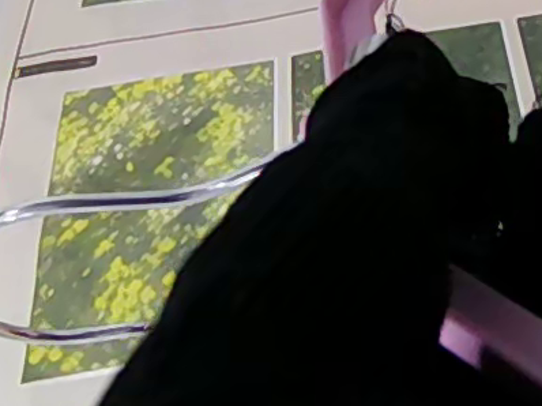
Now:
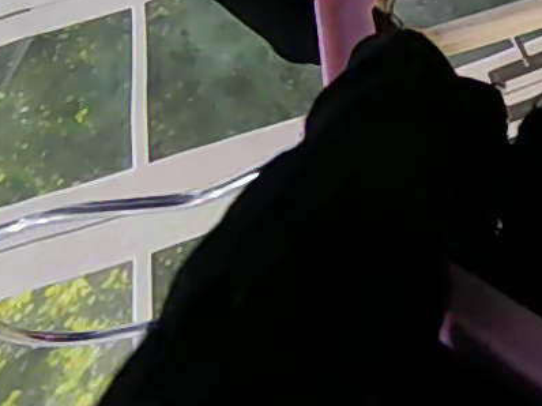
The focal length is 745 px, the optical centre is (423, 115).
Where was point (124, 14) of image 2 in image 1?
out of view
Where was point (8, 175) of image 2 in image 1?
out of view
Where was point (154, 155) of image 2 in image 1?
out of view
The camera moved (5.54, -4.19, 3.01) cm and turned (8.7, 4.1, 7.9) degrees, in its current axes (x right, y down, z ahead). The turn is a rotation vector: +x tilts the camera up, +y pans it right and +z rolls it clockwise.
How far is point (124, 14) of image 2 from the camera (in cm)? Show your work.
Match in image 1: out of view, so can't triangulate
Estimated depth ≈ 70.6 cm
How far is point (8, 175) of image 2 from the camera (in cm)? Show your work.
Match in image 1: out of view, so can't triangulate
Estimated depth ≈ 61.1 cm
